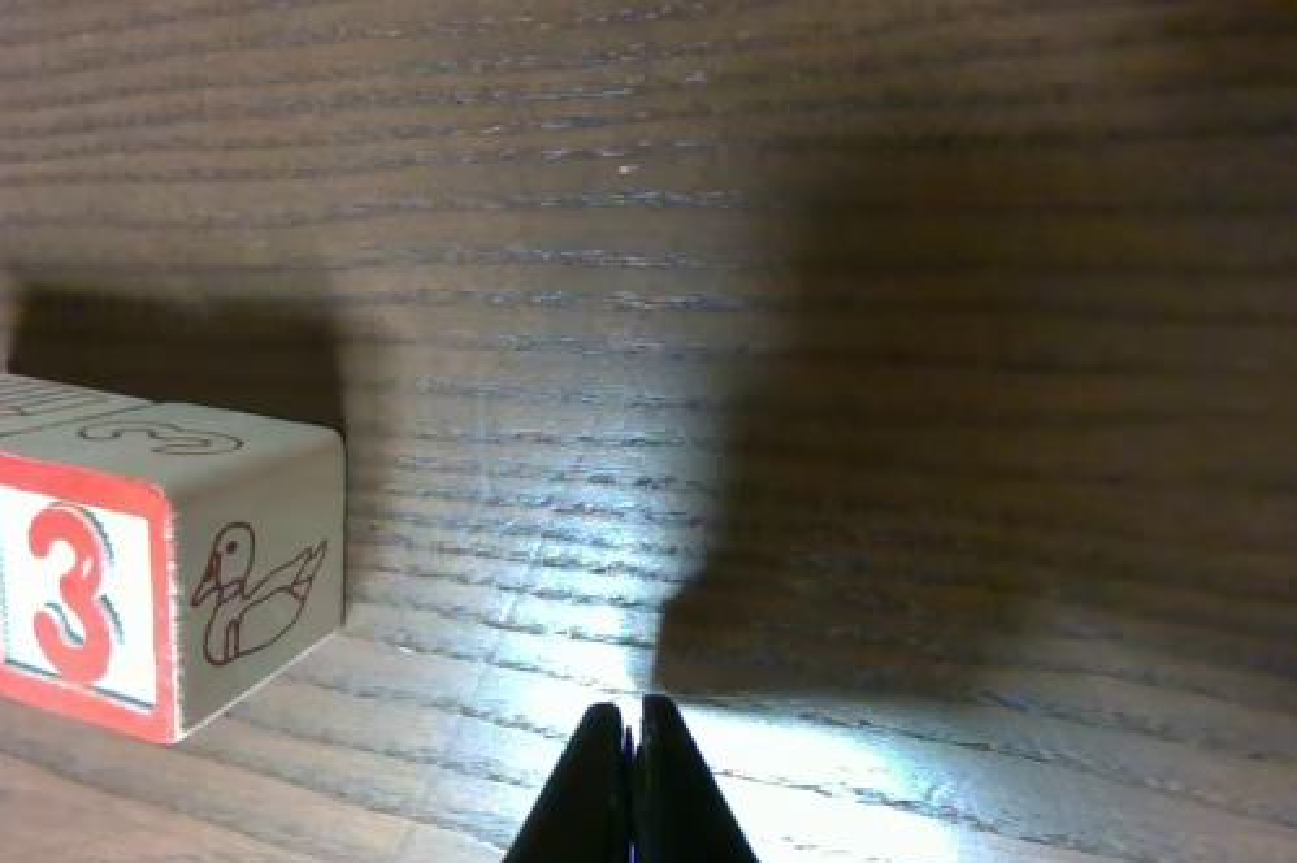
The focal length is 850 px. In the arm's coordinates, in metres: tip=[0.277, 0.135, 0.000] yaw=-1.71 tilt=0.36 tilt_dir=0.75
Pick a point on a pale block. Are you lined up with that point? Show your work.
Pale block: at (152, 515)
Going straight down, the gripper lands at: (643, 720)
Gap right in the image ≈ -0.043 m
Gap up in the image ≈ 0.031 m
Image right, in the arm's axes = (cos(yaw), sin(yaw)) = (cos(-1.71), sin(-1.71)) = (-0.139, -0.990)
Image up, in the arm's axes = (-sin(yaw), cos(yaw)) = (0.990, -0.139)
Move = gap right × image right + gap up × image up = -0.043 × (-0.139, -0.990) + 0.031 × (0.990, -0.139) = (0.037, 0.038) m
Target = tip + move = (0.277, 0.135) + (0.037, 0.038) = (0.314, 0.173) m
Distance to move = √(0.037² + 0.038²) = 0.053 m
Lined up (within 0.02 m)? 0.053 ≥ 0.02, so no
